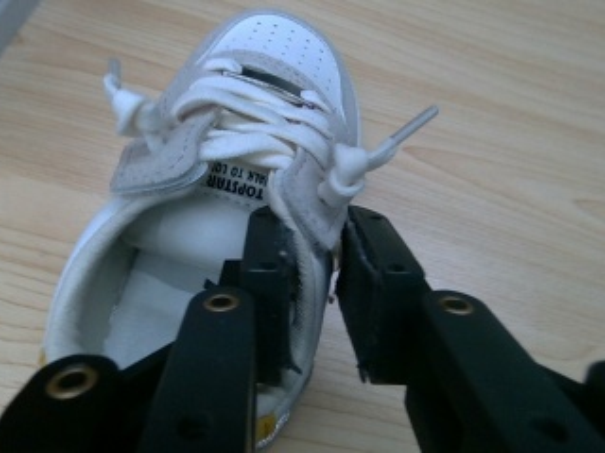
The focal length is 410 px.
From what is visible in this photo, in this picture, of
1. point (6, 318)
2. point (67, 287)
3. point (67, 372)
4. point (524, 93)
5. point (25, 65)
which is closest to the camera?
point (67, 372)

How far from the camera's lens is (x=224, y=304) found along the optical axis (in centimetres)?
7.1

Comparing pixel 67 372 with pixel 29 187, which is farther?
pixel 29 187

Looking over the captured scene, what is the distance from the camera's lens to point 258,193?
0.096 metres

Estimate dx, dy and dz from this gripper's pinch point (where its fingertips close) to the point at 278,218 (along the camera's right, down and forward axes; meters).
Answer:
(-0.008, -0.008, -0.023)

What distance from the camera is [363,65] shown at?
194 mm

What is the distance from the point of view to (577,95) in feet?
0.680

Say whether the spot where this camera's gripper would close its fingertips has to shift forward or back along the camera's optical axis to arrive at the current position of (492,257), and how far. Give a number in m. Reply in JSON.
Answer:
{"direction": "forward", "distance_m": 0.053}

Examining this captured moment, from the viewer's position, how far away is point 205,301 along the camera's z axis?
69 millimetres

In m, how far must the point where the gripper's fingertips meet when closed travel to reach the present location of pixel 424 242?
0.067

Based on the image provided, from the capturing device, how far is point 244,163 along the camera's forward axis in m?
0.092

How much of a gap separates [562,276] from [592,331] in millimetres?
22

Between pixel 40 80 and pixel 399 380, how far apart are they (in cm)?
17.8

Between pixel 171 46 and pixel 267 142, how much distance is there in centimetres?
12.2

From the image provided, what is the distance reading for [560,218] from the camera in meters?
0.178

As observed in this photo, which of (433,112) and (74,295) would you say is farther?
(433,112)

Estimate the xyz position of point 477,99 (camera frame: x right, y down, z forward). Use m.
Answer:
(0.082, -0.060, 0.196)

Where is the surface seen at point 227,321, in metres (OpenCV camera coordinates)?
(-0.012, 0.015, 0.065)

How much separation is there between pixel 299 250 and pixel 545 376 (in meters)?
0.047

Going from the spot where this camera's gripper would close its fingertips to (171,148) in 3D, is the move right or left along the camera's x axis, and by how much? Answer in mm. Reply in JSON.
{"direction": "left", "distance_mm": 32}

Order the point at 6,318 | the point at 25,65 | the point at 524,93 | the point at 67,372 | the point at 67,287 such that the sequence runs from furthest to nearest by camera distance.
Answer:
the point at 524,93 > the point at 25,65 > the point at 6,318 > the point at 67,287 > the point at 67,372

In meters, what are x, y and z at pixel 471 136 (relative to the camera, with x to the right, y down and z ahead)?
(0.075, -0.040, 0.187)

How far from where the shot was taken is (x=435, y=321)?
69 mm

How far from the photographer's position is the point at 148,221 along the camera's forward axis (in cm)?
9.6

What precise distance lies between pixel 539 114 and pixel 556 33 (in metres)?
0.059

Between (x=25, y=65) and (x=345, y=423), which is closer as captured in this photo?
(x=345, y=423)

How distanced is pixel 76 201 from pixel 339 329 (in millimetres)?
107
